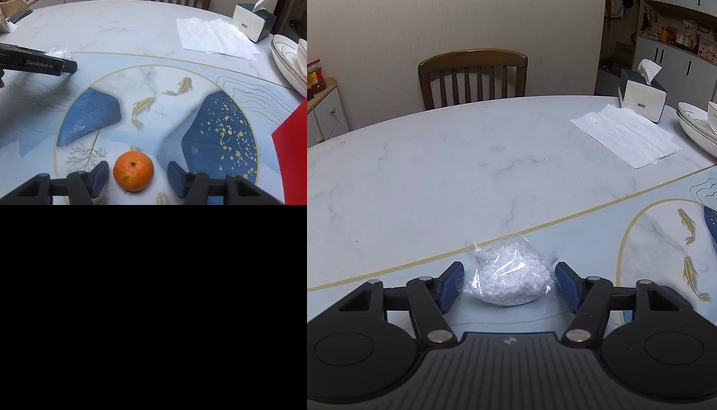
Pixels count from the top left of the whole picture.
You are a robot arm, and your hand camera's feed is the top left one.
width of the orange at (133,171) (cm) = 3.3
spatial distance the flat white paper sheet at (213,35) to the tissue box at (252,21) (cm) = 12.7
